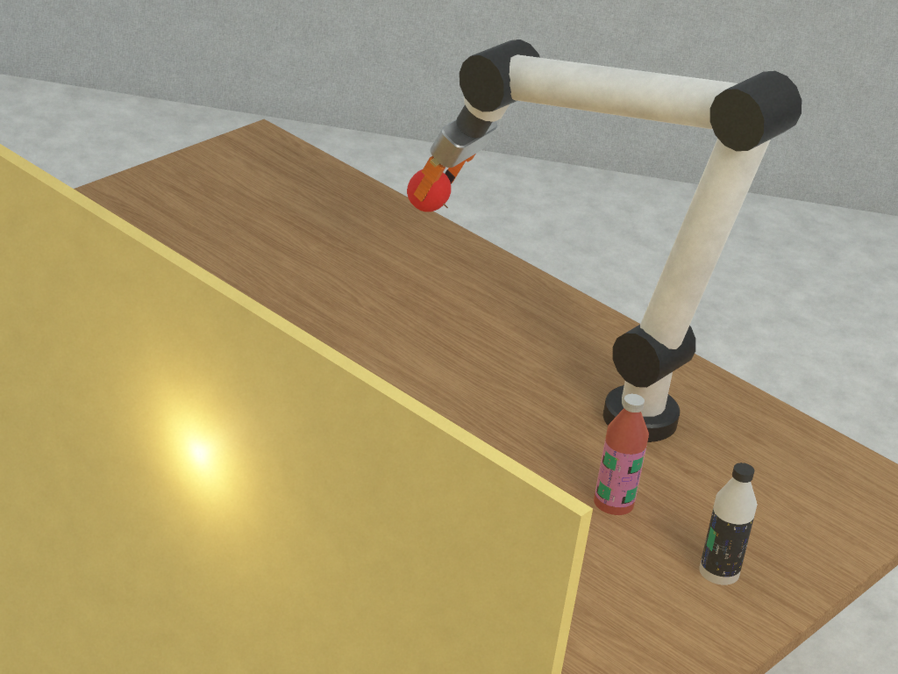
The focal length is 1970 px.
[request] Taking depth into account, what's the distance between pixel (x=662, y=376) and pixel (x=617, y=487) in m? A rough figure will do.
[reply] 0.2 m
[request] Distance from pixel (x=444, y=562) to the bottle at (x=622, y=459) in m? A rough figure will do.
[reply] 0.7 m
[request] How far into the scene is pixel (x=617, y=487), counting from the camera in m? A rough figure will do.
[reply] 3.0 m
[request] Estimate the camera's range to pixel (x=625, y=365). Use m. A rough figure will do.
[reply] 3.1 m
